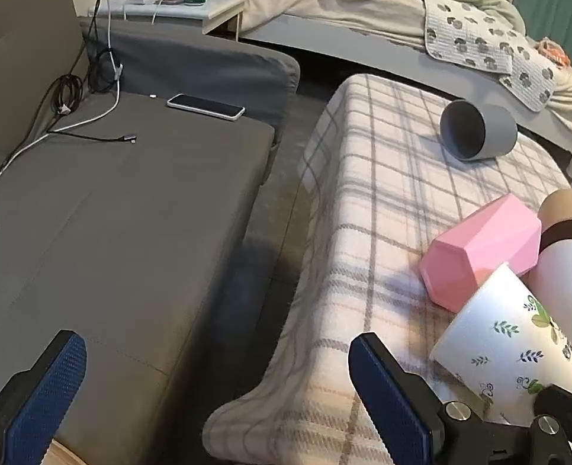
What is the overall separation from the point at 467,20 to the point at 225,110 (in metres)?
1.187

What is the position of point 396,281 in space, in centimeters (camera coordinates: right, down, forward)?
(7.8, 3.3, 24.6)

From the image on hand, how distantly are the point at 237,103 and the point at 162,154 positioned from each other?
0.785 feet

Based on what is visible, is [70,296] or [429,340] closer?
[429,340]

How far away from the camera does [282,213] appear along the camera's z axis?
101.8 centimetres

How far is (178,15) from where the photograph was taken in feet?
2.745

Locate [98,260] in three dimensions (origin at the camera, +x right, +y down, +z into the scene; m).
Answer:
(-0.248, 0.038, 0.440)

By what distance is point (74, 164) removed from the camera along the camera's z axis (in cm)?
55.6

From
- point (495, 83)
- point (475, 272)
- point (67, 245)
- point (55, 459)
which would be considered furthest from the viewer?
point (495, 83)

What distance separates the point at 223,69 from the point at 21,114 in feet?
1.421

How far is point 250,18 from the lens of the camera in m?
1.274

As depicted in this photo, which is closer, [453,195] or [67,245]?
[453,195]

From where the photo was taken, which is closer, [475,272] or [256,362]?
[475,272]

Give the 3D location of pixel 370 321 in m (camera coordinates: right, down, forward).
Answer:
(0.054, 0.054, 0.219)

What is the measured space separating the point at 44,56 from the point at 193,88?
342 mm

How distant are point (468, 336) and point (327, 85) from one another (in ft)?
5.197

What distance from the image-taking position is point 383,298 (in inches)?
9.18

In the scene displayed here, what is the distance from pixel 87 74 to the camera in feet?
2.325

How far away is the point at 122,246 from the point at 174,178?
164mm

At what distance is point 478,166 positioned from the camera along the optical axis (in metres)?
0.404

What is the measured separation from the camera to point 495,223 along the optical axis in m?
0.226

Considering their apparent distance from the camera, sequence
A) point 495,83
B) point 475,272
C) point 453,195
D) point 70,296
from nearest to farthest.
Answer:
point 475,272
point 453,195
point 70,296
point 495,83

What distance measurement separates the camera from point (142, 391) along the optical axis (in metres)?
0.349
